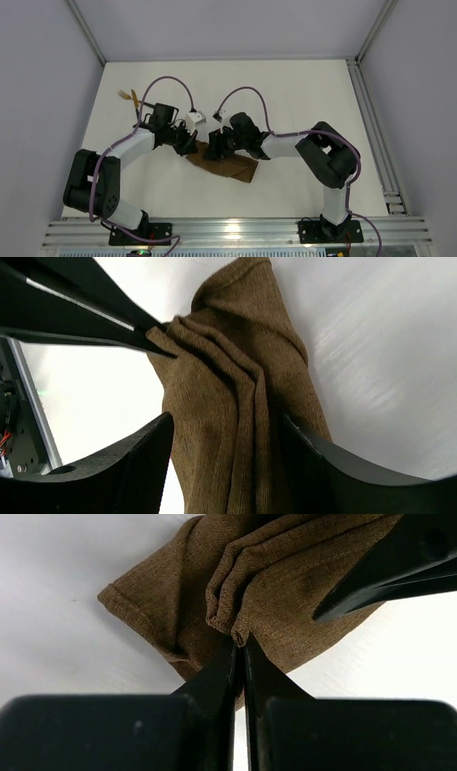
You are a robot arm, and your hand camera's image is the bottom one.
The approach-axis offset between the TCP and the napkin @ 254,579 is 0.03 meters.
